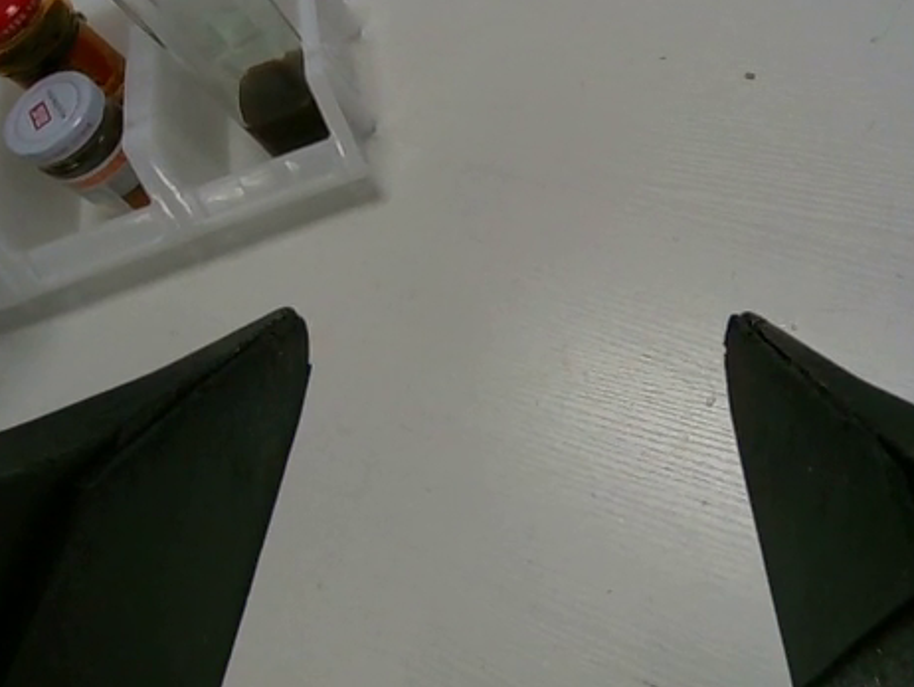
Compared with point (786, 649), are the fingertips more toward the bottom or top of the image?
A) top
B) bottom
A)
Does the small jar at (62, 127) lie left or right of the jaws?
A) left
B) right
A)
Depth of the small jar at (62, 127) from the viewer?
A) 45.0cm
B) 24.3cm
A)
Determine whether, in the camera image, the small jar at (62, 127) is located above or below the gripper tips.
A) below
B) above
B)
